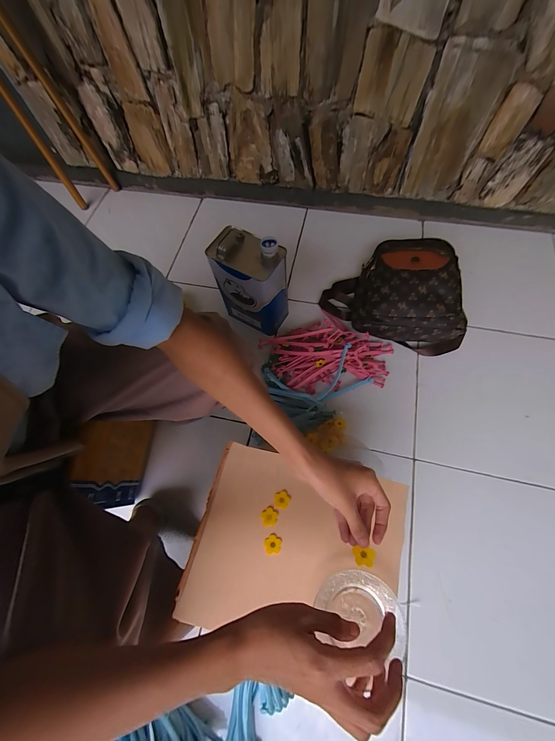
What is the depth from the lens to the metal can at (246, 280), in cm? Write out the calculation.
Edge pixels: (246, 231), (247, 325)
Real span parallel to the image plane ≈ 24.3 cm
Span in pixels = √((247 - 246)² + (325 - 231)²) = 94 px
Focal length ≈ 270 px
Depth = focal length × real span / span in pixels = 270 × 24.3 / 94 = 69.8 cm
